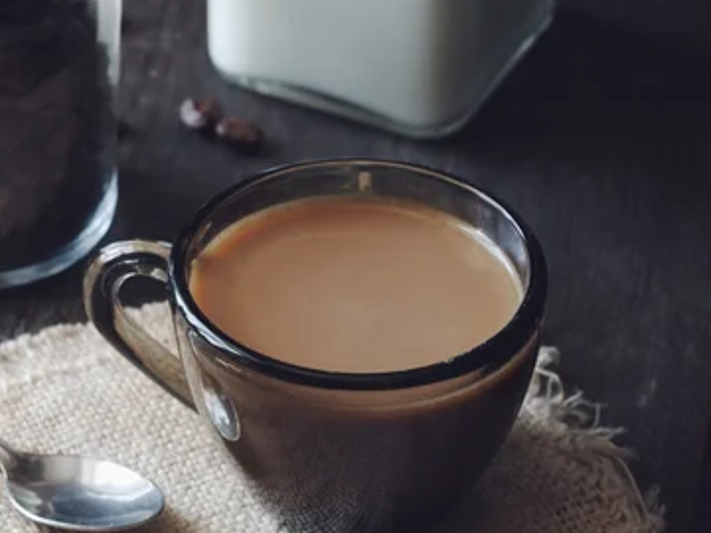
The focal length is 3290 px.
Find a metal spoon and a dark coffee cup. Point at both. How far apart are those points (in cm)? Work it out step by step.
Metal spoon: pixel (24, 474), depth ≈ 73.6 cm
Dark coffee cup: pixel (334, 417), depth ≈ 68.3 cm
Offset across the image ≈ 6.8 cm
Depth offset = 73.6 - 68.3 = 5.3 cm
Straight-line distance = sqrt(offset across the image^2 + depth offset^2) = sqrt(6.8^2 + 5.3^2) = 8.6 cm
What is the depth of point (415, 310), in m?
0.709
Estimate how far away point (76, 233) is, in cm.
79.9
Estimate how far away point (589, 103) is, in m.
0.846
